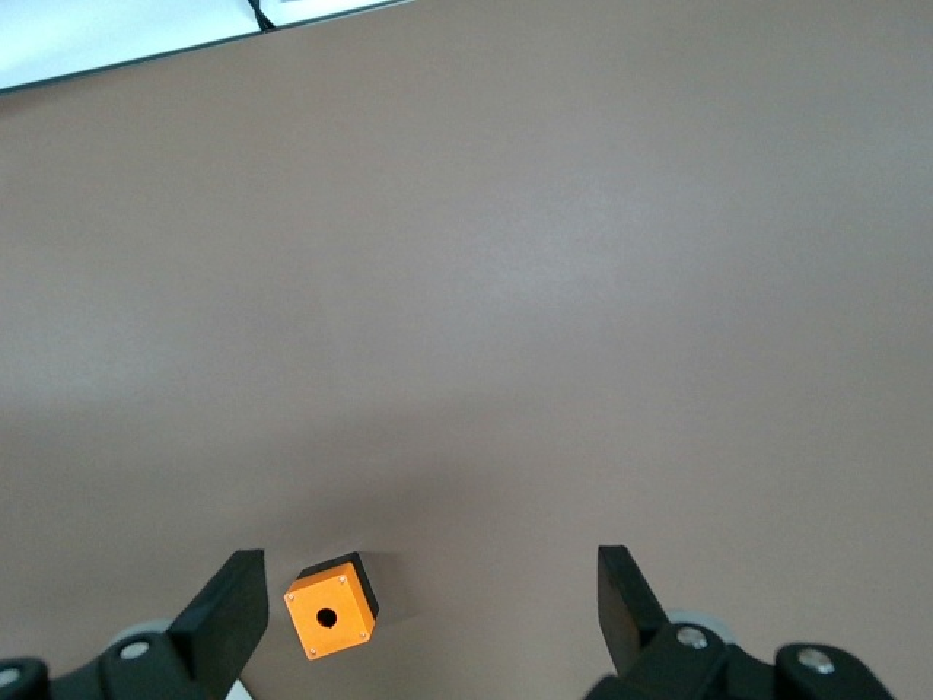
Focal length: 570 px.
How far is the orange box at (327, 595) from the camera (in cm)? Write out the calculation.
Physical size ≈ 9.6 cm
Edges: (316, 564), (347, 648)
Size in the image = √((347 - 316)² + (648 - 564)²) = 90 px
Distance = focal length · physical size / size in the image = 570 · 9.6 / 90 = 60.8 cm
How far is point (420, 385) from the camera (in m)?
0.648
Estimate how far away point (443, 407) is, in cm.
64.9
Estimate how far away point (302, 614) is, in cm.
59.9
